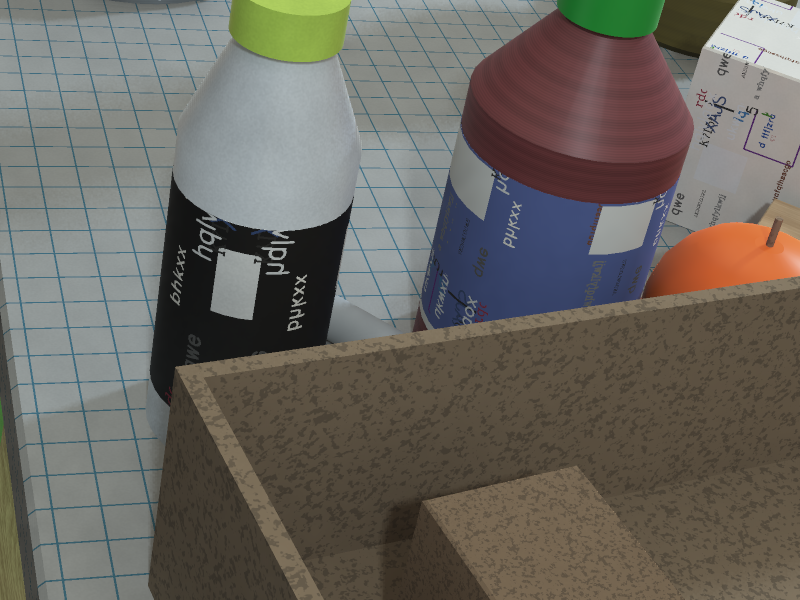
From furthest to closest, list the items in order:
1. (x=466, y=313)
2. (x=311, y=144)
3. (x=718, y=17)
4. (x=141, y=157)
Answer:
(x=718, y=17), (x=141, y=157), (x=466, y=313), (x=311, y=144)

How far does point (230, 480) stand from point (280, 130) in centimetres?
9.8

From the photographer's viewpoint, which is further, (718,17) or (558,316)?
(718,17)

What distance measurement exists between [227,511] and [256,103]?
4.24 inches

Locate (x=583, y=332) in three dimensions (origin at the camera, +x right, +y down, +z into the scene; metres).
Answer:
(0.049, 0.009, 0.442)

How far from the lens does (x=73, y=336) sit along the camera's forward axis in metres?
0.514

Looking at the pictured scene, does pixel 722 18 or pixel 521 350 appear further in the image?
pixel 722 18

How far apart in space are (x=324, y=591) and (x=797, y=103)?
26.6 cm

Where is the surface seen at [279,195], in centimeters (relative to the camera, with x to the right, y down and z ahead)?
(-3.1, -2.7, 42.3)

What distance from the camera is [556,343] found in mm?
439

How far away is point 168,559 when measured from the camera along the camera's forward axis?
16.39 inches

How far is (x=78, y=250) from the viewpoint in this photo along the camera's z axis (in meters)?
0.551

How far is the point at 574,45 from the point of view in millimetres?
466

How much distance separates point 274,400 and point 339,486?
0.138 ft

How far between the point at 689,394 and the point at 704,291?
35 millimetres

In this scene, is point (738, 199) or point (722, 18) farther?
point (722, 18)

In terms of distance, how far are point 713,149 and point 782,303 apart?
0.496ft

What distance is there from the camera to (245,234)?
1.409ft

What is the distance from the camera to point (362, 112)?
2.171 feet

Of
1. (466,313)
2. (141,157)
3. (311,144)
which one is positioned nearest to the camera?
(311,144)

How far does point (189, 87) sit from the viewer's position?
653mm

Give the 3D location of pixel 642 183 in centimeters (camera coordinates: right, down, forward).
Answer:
(7.0, -3.4, 47.3)

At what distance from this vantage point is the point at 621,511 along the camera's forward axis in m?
0.489
